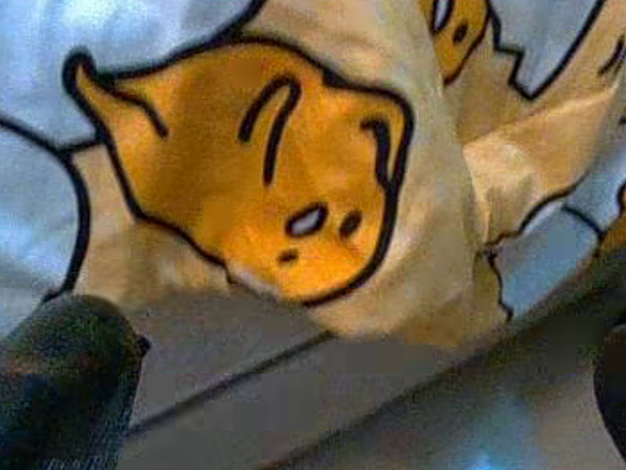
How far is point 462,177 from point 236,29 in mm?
126

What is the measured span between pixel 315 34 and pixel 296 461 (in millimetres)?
605

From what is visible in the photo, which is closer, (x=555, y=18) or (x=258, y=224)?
(x=258, y=224)

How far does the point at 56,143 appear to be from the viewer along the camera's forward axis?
301mm

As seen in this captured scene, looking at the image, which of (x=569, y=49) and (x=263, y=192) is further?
(x=569, y=49)

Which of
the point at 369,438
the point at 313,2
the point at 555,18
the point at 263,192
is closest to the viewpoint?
the point at 313,2

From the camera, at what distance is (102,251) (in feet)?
1.065

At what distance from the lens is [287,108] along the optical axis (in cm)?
30.7

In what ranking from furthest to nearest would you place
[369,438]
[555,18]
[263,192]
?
[369,438] → [555,18] → [263,192]

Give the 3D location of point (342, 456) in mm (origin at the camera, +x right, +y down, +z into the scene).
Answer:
(33, 250, 799)

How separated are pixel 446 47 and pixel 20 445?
34.8 cm

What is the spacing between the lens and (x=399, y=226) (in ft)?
1.004

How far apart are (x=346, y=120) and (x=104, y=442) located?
0.732 feet

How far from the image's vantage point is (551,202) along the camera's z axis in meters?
0.455

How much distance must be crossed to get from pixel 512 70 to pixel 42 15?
25.0 centimetres

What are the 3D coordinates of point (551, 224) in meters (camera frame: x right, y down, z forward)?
(0.173, -0.007, 0.525)

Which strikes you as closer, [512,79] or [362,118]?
[362,118]

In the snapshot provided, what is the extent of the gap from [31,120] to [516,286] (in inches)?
14.62

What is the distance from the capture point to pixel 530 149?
43.9 centimetres

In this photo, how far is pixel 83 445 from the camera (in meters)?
0.079

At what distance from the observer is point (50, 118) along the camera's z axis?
0.296m

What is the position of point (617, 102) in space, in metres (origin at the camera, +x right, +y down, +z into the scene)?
(0.186, -0.080, 0.447)

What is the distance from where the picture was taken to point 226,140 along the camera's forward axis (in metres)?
0.316
